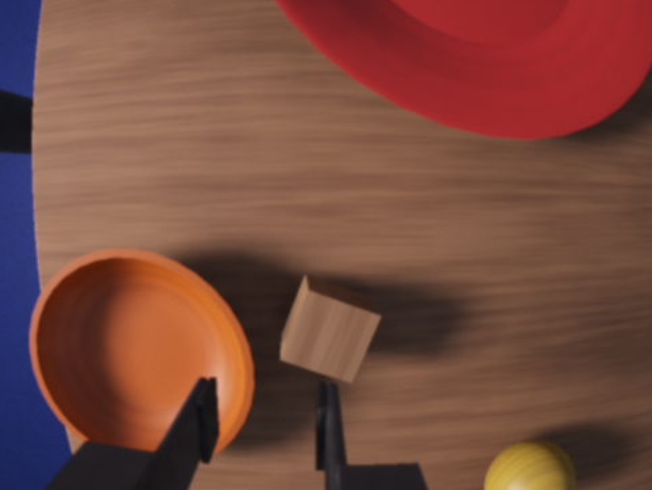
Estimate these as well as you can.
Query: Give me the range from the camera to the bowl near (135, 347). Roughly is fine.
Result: roughly 0.16 m
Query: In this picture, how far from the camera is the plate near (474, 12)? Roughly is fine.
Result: roughly 0.15 m
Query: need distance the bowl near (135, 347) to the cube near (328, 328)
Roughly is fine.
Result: roughly 0.08 m
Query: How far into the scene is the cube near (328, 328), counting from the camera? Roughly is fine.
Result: roughly 0.14 m
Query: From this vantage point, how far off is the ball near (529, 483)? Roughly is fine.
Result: roughly 0.15 m
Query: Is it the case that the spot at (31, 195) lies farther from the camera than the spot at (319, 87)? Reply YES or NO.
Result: YES
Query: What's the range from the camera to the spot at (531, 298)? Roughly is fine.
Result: roughly 0.18 m
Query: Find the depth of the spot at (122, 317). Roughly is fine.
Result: roughly 0.16 m
